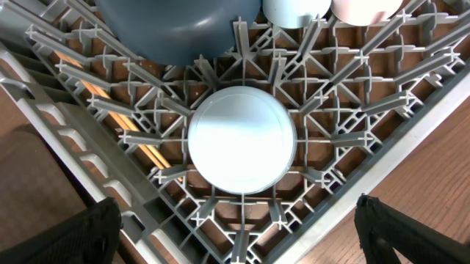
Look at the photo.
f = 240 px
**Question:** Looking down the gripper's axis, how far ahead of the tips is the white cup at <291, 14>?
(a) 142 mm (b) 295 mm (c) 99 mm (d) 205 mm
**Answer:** (d) 205 mm

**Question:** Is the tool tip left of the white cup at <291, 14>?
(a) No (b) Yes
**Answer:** (b) Yes

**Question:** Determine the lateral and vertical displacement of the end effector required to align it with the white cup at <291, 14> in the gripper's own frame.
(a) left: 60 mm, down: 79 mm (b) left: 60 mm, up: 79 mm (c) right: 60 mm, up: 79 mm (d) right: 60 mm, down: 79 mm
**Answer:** (c) right: 60 mm, up: 79 mm

